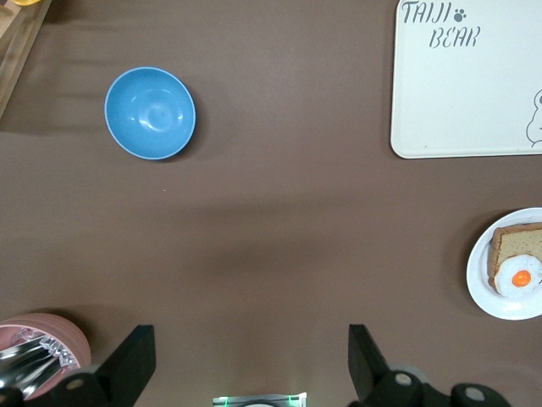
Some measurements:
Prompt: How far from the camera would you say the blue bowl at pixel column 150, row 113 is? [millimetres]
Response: Along the camera's viewing axis, the blue bowl at pixel column 150, row 113 is 523 mm out.

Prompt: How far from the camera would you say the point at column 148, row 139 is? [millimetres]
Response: Along the camera's viewing axis, the point at column 148, row 139 is 526 mm out.

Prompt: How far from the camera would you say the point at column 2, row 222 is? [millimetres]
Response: Along the camera's viewing axis, the point at column 2, row 222 is 565 mm out.

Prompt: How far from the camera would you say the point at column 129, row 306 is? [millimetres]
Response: Along the camera's viewing axis, the point at column 129, row 306 is 612 mm out.

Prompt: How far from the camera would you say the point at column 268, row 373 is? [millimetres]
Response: Along the camera's viewing axis, the point at column 268, row 373 is 659 mm out.

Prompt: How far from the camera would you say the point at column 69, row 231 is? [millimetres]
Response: Along the camera's viewing axis, the point at column 69, row 231 is 574 mm out.

